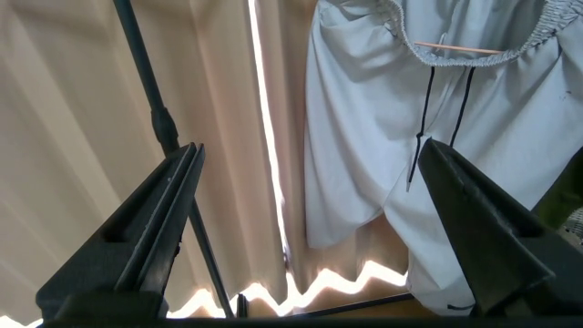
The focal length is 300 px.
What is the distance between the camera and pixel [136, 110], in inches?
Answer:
27.5
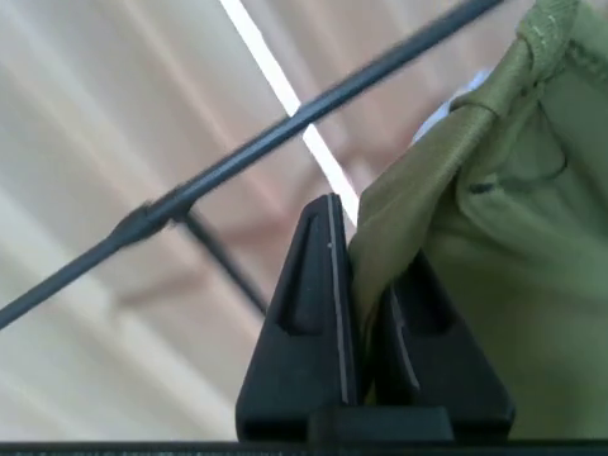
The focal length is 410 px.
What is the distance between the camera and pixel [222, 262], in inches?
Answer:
19.8
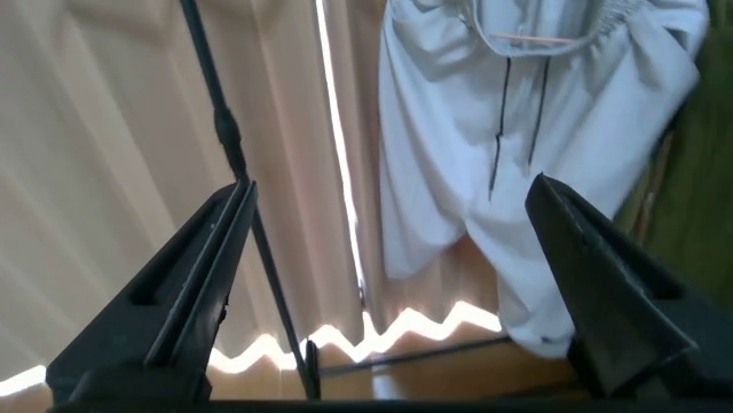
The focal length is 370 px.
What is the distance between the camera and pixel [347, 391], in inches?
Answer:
43.4
